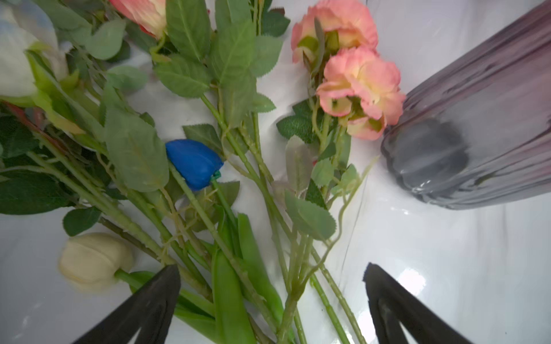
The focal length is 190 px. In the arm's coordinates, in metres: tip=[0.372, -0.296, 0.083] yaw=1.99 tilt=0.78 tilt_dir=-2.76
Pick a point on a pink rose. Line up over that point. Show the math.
Pink rose: pixel (343, 16)
Where the gripper would land: (270, 260)
Offset right in the image ≈ 0.053 m
Offset up in the image ≈ 0.160 m
Image right, in the arm's axes = (cos(yaw), sin(yaw)) = (cos(1.99), sin(1.99)) = (-0.407, 0.913)
Image up, in the arm's axes = (-sin(yaw), cos(yaw)) = (-0.913, -0.407)
Move = offset right × image right + offset up × image up = 0.053 × (-0.407, 0.913) + 0.160 × (-0.913, -0.407) = (-0.168, -0.017) m
Target = tip + move = (0.372, -0.296) + (-0.168, -0.017) = (0.204, -0.313) m
Distance to move = √((-0.168)² + (-0.017)²) = 0.169 m
Already lined up (within 0.02 m)? 0.169 ≥ 0.02, so no
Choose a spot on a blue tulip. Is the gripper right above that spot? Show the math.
Blue tulip: pixel (196, 160)
Where the gripper would land: (270, 260)
Offset right in the image ≈ -0.056 m
Offset up in the image ≈ 0.069 m
Image right, in the arm's axes = (cos(yaw), sin(yaw)) = (cos(1.99), sin(1.99)) = (-0.407, 0.913)
Image up, in the arm's axes = (-sin(yaw), cos(yaw)) = (-0.913, -0.407)
Move = offset right × image right + offset up × image up = -0.056 × (-0.407, 0.913) + 0.069 × (-0.913, -0.407) = (-0.040, -0.079) m
Target = tip + move = (0.372, -0.296) + (-0.040, -0.079) = (0.332, -0.375) m
Distance to move = √((-0.040)² + (-0.079)²) = 0.089 m
Lined up (within 0.02 m)? 0.089 ≥ 0.02, so no
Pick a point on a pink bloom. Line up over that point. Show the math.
Pink bloom: pixel (146, 12)
Where the gripper would land: (270, 260)
Offset right in the image ≈ -0.091 m
Offset up in the image ≈ 0.163 m
Image right, in the arm's axes = (cos(yaw), sin(yaw)) = (cos(1.99), sin(1.99)) = (-0.407, 0.913)
Image up, in the arm's axes = (-sin(yaw), cos(yaw)) = (-0.913, -0.407)
Move = offset right × image right + offset up × image up = -0.091 × (-0.407, 0.913) + 0.163 × (-0.913, -0.407) = (-0.112, -0.149) m
Target = tip + move = (0.372, -0.296) + (-0.112, -0.149) = (0.260, -0.445) m
Distance to move = √((-0.112)² + (-0.149)²) = 0.186 m
Already lined up (within 0.02 m)? 0.186 ≥ 0.02, so no
